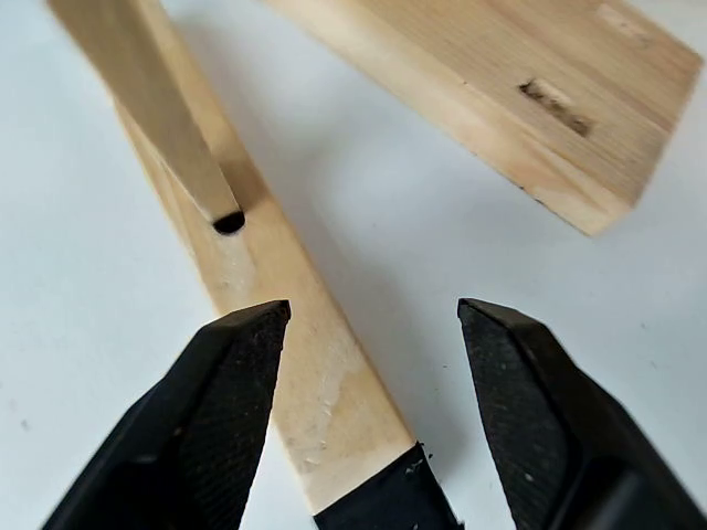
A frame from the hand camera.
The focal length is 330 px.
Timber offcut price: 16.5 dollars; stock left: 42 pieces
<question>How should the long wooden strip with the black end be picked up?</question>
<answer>Close the jaws across its narrow width and check that the piece resting over it won't get knocked or dragged along.</answer>
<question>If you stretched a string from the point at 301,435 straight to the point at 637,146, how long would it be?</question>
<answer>Around 19.8 centimeters.</answer>
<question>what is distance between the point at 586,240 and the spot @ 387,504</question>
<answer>Around 15.7 centimeters.</answer>
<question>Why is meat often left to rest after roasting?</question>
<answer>Resting lets the juices settle back through the meat so fewer run out when it is carved.</answer>
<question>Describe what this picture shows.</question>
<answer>Two black gripper jaws reach over a white surface holding pale wooden pieces, including a long strip with a black end and a thicker block with a small slot.</answer>
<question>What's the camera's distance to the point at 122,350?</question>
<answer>Around 12.6 centimeters.</answer>
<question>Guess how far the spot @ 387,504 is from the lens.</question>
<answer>Around 10.1 centimeters.</answer>
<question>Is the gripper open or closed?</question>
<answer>The gripper is open, with a clear gap between its two jaws.</answer>
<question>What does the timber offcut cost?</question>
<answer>16.5 dollars</answer>
